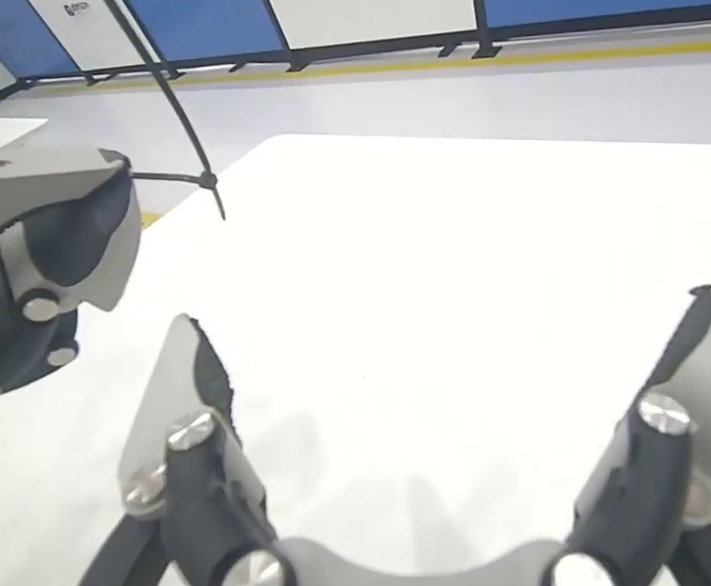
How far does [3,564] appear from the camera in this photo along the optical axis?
0.314 m

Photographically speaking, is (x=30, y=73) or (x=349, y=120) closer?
(x=349, y=120)

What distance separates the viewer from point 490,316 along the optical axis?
28.7 centimetres

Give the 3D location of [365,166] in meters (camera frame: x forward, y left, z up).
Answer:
(0.470, -0.017, 0.138)

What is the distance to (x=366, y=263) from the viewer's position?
14.50 inches

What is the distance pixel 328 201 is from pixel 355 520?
0.987 ft

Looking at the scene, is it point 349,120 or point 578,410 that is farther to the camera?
point 349,120

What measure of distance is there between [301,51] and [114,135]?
112.0cm

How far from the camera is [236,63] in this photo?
2.998m

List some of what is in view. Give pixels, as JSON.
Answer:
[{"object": "black zip tie", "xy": [207, 179]}]

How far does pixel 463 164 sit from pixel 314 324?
0.711 ft

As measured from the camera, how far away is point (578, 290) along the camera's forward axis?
269 millimetres

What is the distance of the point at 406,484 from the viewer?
0.784ft

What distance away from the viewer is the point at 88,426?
362mm

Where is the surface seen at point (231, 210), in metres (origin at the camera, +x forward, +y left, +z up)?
(0.497, 0.122, 0.089)

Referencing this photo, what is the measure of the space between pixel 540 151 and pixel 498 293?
0.596ft

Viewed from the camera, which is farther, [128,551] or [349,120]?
[349,120]

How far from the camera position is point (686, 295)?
0.232m
